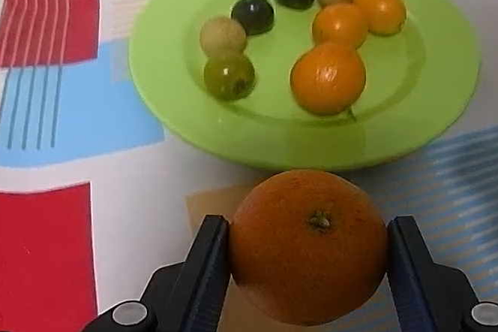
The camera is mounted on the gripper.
Compute the depth of the green plate near (424, 70) in camera coordinates.
1) 27.5 centimeters
2) 14.9 centimeters
Answer: 1
Verify: width of the green fruit near (228, 73) > 7 centimeters?
1) Yes
2) No
Answer: 2
Check which of the orange near (307, 236) and the green fruit near (228, 73) is farther from the camera.
1) the green fruit
2) the orange
Answer: 1
What's the actual width across the orange near (307, 236)?
1) 3.7 centimeters
2) 1.8 centimeters
Answer: 1
How far is the green plate near (424, 70) located from the green fruit near (228, 73)?
1) 20.4 centimeters
2) 11.8 centimeters
3) 6.8 centimeters
Answer: 2
